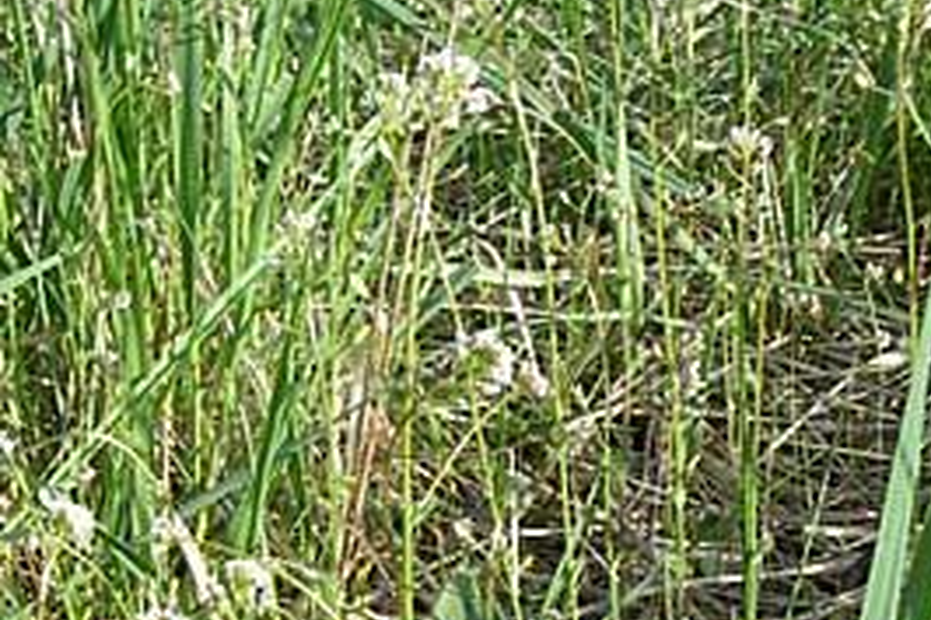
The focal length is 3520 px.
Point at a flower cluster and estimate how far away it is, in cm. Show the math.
Position in the image: (435, 92)
Edge pixels: (379, 106), (481, 82)
Span in the image = √((481 − 379)² + (106 − 82)²) = 105 px
Physical span ≈ 2.4 cm
Depth = focal length × physical span ÷ span in the image = 3520 × 2.4 ÷ 105 = 80.5 cm
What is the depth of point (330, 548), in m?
0.94
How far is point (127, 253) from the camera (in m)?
0.95
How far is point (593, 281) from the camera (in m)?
1.08
